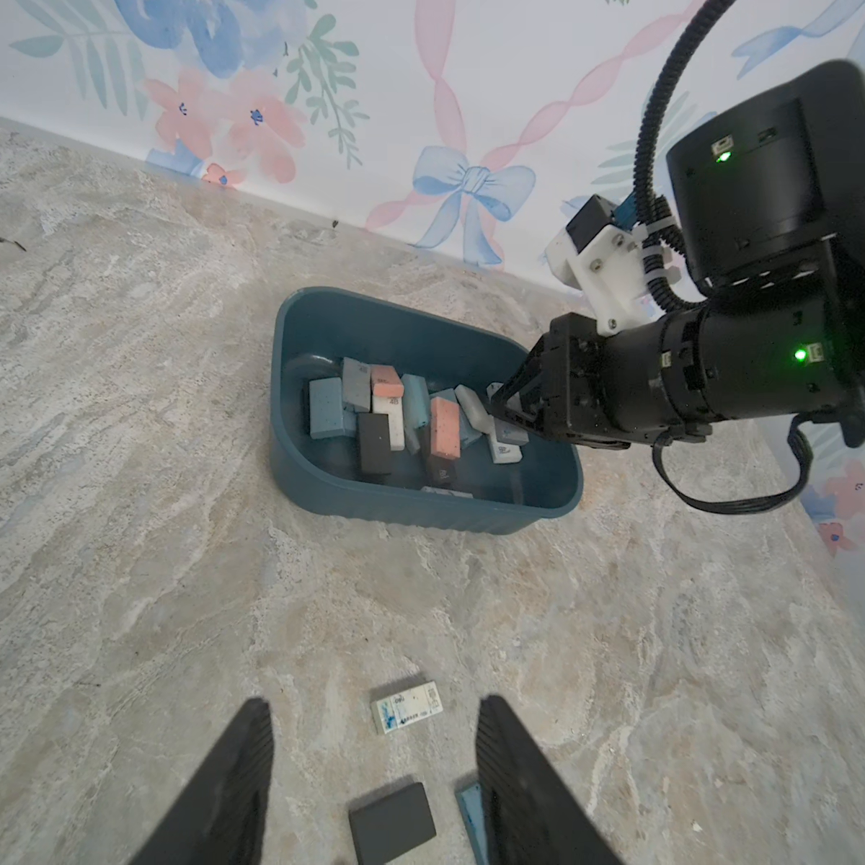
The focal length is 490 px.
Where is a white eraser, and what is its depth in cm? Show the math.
Position in the image: (399, 710)
Opposite edges: (374, 719), (438, 696)
Size in pixels = sqrt((438 - 374)^2 + (719 - 696)^2) = 68 px
Physical size: about 4.2 cm
Distance from the camera = focal length * physical size / size in pixels = 490 * 4.2 / 68 = 30.3 cm
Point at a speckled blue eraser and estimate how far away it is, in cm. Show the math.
Position in the image: (327, 394)
Opposite edges: (323, 379), (327, 436)
Size in pixels = sqrt((327 - 323)^2 + (436 - 379)^2) = 57 px
Physical size: about 4.5 cm
Distance from the camera = focal length * physical size / size in pixels = 490 * 4.5 / 57 = 38.7 cm
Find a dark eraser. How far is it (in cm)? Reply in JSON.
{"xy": [390, 827], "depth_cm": 25.9}
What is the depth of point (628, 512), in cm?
47.9
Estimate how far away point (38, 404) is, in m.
0.31
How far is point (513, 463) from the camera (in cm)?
43.9
